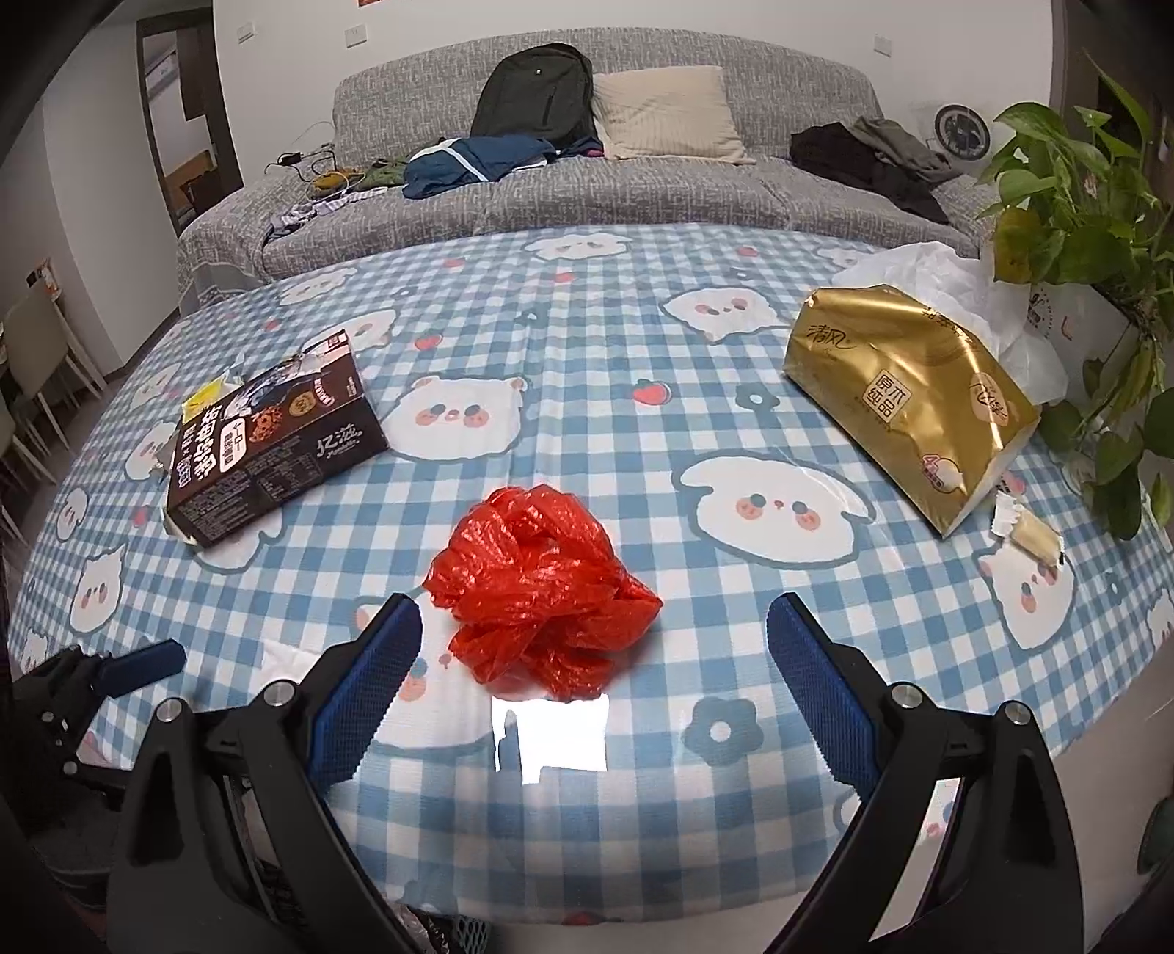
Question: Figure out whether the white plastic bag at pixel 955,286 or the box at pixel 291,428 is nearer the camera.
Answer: Closer: the box

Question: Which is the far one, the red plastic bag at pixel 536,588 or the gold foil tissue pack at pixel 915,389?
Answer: The gold foil tissue pack is the more distant one.

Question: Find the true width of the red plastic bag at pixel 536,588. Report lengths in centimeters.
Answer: My estimate is 8.1 centimeters.

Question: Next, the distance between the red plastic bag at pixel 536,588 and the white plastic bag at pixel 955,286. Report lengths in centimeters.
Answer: Around 43.1 centimeters, point to point.

